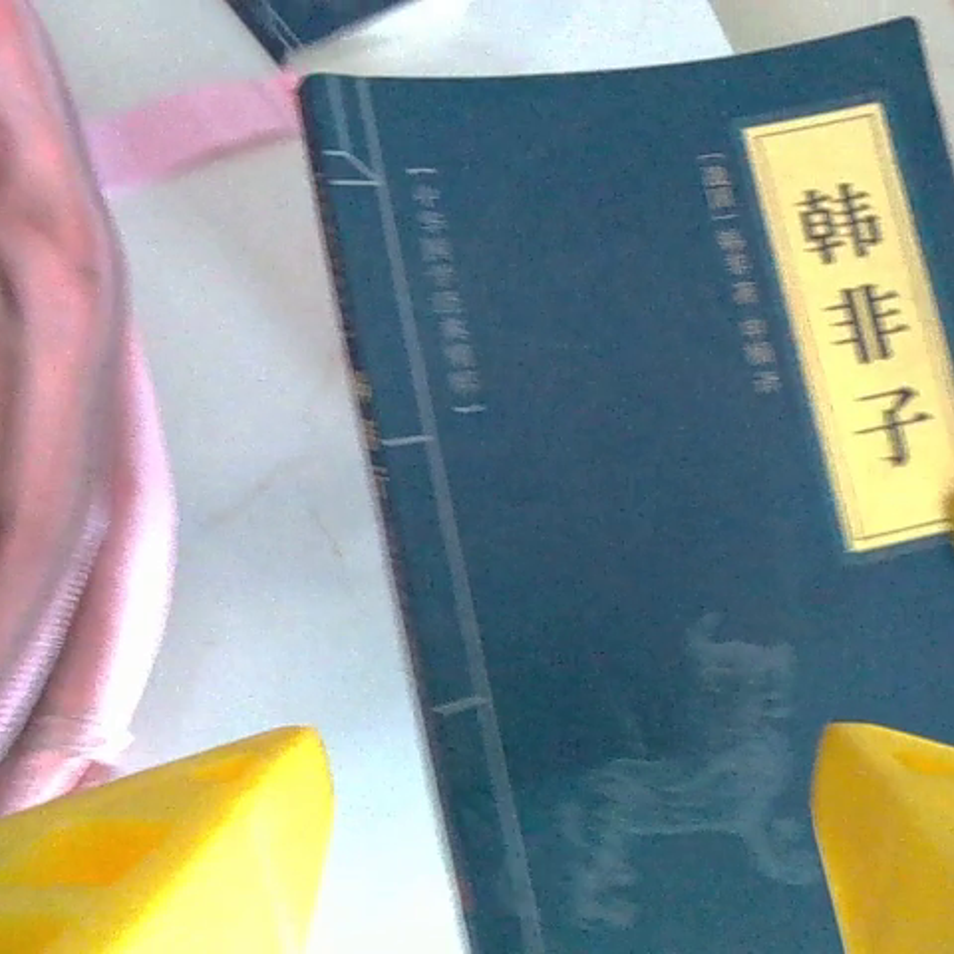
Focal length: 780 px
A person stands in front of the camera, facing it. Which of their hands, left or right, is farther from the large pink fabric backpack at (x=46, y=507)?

left

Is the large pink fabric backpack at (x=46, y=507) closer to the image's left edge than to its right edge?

yes

